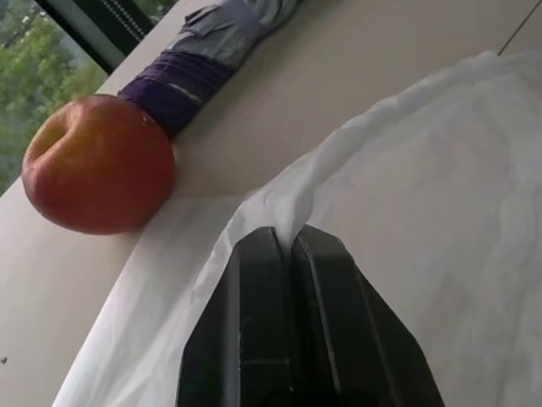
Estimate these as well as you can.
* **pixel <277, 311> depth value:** 3 inches
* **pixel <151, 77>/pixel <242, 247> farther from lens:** Pixel <151, 77>
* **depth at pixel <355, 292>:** 3 inches
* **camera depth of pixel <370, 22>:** 12 inches
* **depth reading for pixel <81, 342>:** 10 inches
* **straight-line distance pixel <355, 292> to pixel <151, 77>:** 11 inches
